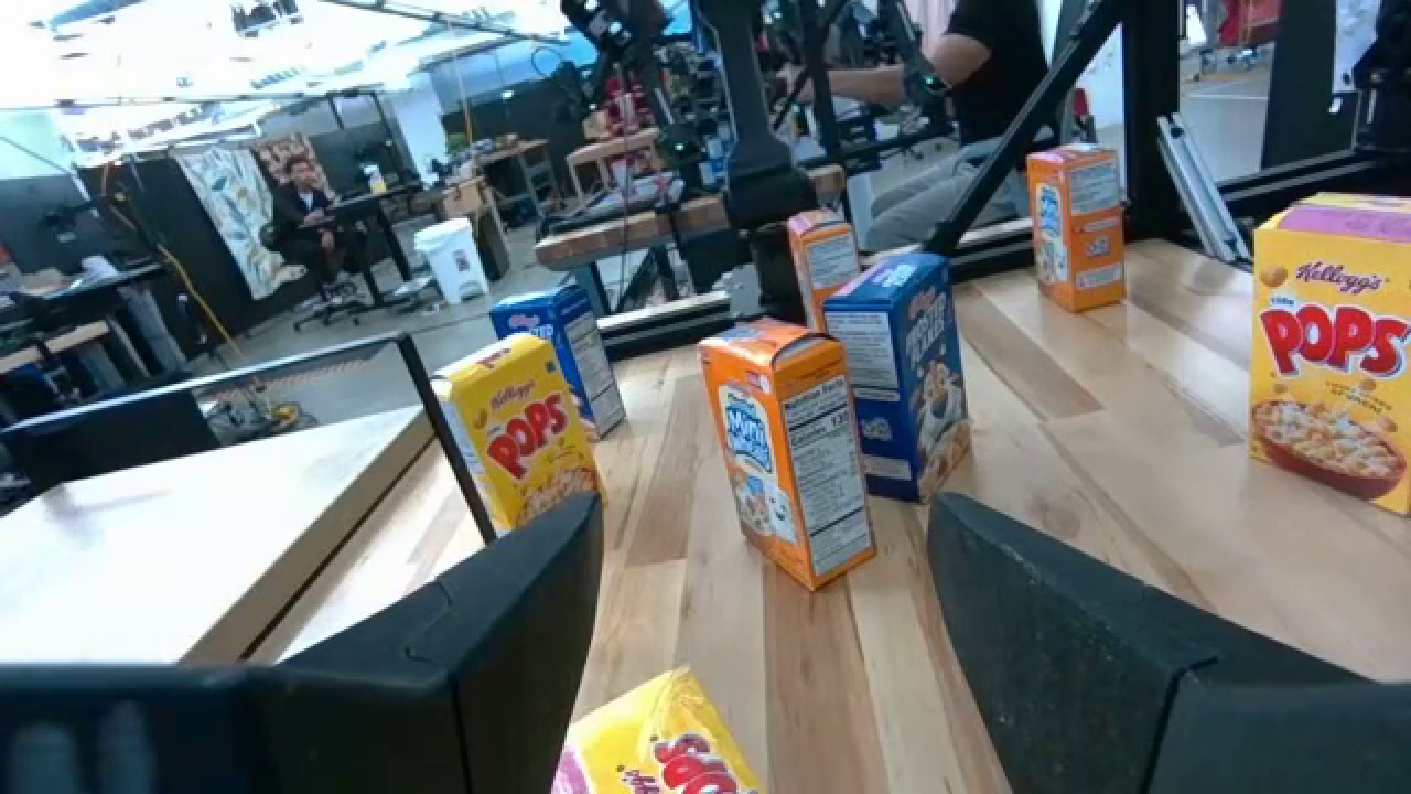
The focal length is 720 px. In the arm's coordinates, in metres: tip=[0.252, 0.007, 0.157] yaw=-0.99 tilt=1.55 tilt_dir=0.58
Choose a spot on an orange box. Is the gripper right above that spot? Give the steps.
Orange box: at (777, 365)
Going straight down, the gripper lands: below the image
Error right in the image: about 0.008 m
Error up in the image: about 0.205 m
Image right, in the arm's axes = (cos(yaw), sin(yaw)) = (cos(-0.99), sin(-0.99)) = (0.549, -0.836)
Image up, in the arm's axes = (-sin(yaw), cos(yaw)) = (0.836, 0.549)
Move = error right * image right + error up * image up = 0.008 * (0.549, -0.836) + 0.205 * (0.836, 0.549) = (0.176, 0.106) m
Goal = tip + move = (0.252, 0.007) + (0.176, 0.106) = (0.428, 0.113) m
Length of the move = sqrt(0.176^2 + 0.106^2) = 0.205 m
Lined up (within 0.02 m)? 0.205 >= 0.02, so no
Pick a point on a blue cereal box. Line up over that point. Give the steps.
Blue cereal box: at (889, 316)
Going straight down, the gripper lands: below the image
Error right in the image: about 0.068 m
Error up in the image: about 0.253 m
Image right, in the arm's axes = (cos(yaw), sin(yaw)) = (cos(-0.99), sin(-0.99)) = (0.549, -0.836)
Image up, in the arm's axes = (-sin(yaw), cos(yaw)) = (0.836, 0.549)
Move = error right * image right + error up * image up = 0.068 * (0.549, -0.836) + 0.253 * (0.836, 0.549) = (0.249, 0.082) m
Goal = tip + move = (0.252, 0.007) + (0.249, 0.082) = (0.501, 0.089) m
Length of the move = sqrt(0.249^2 + 0.082^2) = 0.262 m
Lined up before moving (within 0.02 m)? 0.262 >= 0.02, so no
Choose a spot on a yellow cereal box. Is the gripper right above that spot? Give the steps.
Yellow cereal box: at (1330, 387)
Going straight down, the gripper lands: below the image
Error right in the image: about 0.243 m
Error up in the image: about 0.201 m
Image right, in the arm's axes = (cos(yaw), sin(yaw)) = (cos(-0.99), sin(-0.99)) = (0.549, -0.836)
Image up, in the arm's axes = (-sin(yaw), cos(yaw)) = (0.836, 0.549)
Move = error right * image right + error up * image up = 0.243 * (0.549, -0.836) + 0.201 * (0.836, 0.549) = (0.301, -0.093) m
Goal = tip + move = (0.252, 0.007) + (0.301, -0.093) = (0.553, -0.086) m
Length of the move = sqrt(0.301^2 + (-0.093)^2) = 0.315 m
Lined up (within 0.02 m)? 0.315 >= 0.02, so no
